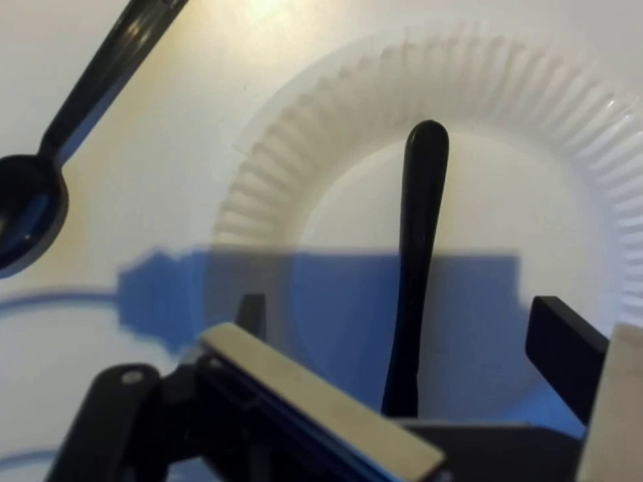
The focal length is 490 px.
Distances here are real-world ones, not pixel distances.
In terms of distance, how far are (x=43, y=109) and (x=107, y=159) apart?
33 mm

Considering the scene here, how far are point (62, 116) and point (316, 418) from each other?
180mm

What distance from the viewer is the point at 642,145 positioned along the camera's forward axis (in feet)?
0.692

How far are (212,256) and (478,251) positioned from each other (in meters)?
0.119

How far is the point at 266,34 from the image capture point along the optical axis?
0.665 feet

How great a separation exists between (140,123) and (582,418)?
0.628 ft

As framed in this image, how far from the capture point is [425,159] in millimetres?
211

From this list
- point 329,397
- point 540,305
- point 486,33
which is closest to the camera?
point 329,397

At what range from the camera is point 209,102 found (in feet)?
0.680

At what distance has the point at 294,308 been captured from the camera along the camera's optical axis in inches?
8.94

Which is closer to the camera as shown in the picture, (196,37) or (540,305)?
(540,305)

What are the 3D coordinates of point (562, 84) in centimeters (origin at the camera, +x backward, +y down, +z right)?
(-20.4, -6.4, 9.8)

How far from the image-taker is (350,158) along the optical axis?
0.214 m

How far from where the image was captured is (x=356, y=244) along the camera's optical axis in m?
0.223

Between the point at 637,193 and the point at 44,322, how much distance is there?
0.271 metres

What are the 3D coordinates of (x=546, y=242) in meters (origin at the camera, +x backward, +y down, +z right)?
(-0.226, 0.001, 0.101)

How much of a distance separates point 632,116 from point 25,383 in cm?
29.7

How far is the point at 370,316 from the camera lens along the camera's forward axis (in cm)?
23.0

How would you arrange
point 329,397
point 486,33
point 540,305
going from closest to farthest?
point 329,397 → point 540,305 → point 486,33

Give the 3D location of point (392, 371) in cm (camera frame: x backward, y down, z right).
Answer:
(-22.8, 6.0, 3.3)

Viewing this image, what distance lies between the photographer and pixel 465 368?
234 mm

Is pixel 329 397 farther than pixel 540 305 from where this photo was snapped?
No
